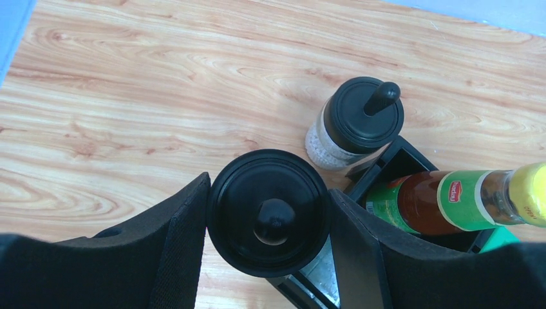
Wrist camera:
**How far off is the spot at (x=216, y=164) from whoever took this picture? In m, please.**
roughly 0.31 m

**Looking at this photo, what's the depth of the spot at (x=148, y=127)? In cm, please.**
roughly 31 cm

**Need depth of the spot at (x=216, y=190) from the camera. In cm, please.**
roughly 13 cm

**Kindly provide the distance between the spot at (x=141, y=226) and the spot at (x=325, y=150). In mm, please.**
roughly 210 mm

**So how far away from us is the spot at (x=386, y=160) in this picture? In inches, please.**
roughly 10 in

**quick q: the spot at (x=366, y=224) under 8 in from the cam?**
yep

